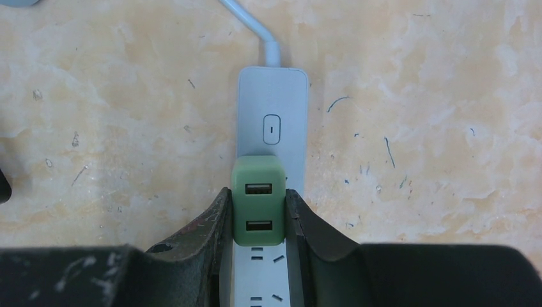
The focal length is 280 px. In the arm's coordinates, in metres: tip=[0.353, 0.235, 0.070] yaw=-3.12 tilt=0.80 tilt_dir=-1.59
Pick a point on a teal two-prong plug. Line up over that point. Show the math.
Teal two-prong plug: at (258, 176)
Spot straight below the gripper: (263, 193)
Error right in the picture ~ -0.003 m
Error up in the picture ~ 0.012 m
Picture right, in the arm's axes = (cos(yaw), sin(yaw)) = (cos(-3.12), sin(-3.12)) = (-1.000, -0.022)
Picture up, in the arm's axes = (-sin(yaw), cos(yaw)) = (0.022, -1.000)
Move = error right * picture right + error up * picture up = -0.003 * (-1.000, -0.022) + 0.012 * (0.022, -1.000) = (0.003, -0.012) m
New position = tip + move = (0.353, 0.235) + (0.003, -0.012) = (0.356, 0.223) m
Length of the move = sqrt(0.003**2 + (-0.012)**2) = 0.012 m
Lined up already (within 0.02 m)? 0.012 < 0.02, so yes
